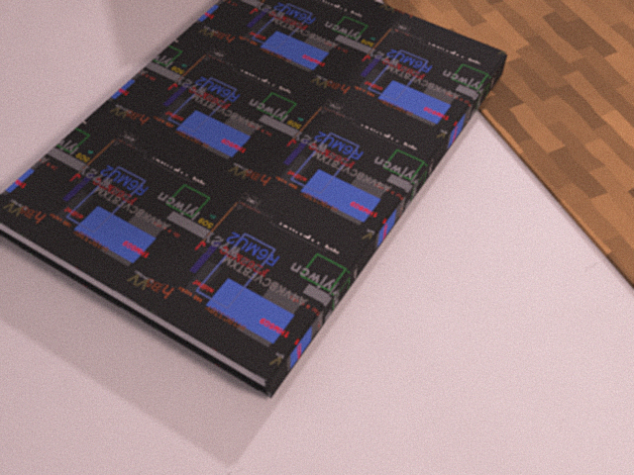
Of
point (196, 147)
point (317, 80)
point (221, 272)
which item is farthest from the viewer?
point (317, 80)

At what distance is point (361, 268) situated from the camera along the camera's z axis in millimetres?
273

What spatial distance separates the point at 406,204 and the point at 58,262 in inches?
5.03

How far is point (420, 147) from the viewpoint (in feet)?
0.967

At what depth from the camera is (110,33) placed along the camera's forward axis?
0.354m

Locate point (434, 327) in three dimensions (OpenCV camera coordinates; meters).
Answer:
(0.040, 0.031, 0.265)

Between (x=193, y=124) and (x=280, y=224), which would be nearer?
(x=280, y=224)

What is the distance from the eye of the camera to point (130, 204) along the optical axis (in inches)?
10.90

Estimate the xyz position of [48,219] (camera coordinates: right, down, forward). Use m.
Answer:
(-0.095, -0.006, 0.273)

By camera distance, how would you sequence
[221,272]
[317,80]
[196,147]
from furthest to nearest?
[317,80] > [196,147] > [221,272]

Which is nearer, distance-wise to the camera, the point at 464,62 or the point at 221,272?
the point at 221,272

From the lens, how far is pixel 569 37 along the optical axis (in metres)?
0.353

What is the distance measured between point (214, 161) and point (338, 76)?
6.7 centimetres

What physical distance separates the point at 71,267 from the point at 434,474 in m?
0.141

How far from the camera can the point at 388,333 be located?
0.263 meters

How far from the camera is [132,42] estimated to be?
35.0 cm

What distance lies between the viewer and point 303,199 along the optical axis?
0.279 meters

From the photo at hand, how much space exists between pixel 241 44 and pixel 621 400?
204mm

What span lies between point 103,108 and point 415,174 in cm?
12.5

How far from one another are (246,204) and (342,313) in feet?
0.171

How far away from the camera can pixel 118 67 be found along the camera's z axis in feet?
1.115

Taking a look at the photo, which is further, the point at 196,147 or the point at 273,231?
the point at 196,147

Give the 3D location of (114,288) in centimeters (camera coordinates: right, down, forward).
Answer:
(-6.7, 1.7, 25.6)
